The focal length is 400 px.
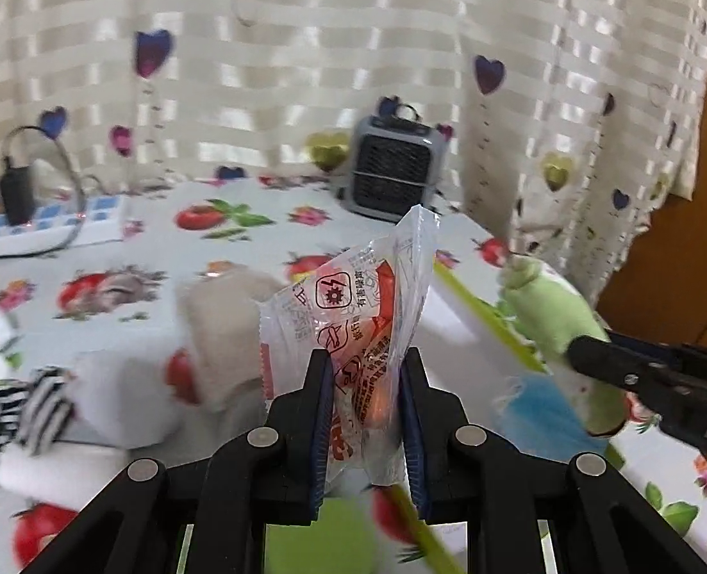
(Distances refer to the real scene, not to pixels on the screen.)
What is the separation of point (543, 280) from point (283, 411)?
0.447 feet

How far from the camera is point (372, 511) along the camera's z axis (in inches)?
8.63

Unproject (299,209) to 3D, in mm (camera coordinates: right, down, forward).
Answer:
(-72, -103, 518)

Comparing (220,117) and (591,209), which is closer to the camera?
(220,117)

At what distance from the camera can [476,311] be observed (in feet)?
1.15

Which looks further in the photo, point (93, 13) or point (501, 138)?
point (501, 138)

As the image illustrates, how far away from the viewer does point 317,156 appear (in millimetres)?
585

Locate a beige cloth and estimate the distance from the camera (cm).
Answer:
(221, 330), 24.5 cm

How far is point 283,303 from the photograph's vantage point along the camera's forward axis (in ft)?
0.46

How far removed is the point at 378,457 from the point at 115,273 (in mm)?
357

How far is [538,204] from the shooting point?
0.68 metres

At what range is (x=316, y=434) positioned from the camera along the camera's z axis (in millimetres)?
86

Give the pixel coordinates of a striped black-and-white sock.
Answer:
[16,420]

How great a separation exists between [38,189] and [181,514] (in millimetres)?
593

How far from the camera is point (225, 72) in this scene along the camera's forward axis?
438 mm

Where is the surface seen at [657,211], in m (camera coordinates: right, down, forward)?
(0.762, -0.174, 0.760)

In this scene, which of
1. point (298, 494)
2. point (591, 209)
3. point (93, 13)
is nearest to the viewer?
point (298, 494)

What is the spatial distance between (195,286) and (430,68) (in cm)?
49.0

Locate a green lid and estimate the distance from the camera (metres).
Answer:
(320, 555), 0.145 metres

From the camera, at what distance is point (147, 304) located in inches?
13.12

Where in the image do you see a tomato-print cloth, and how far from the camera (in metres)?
(118,286), 0.346 metres
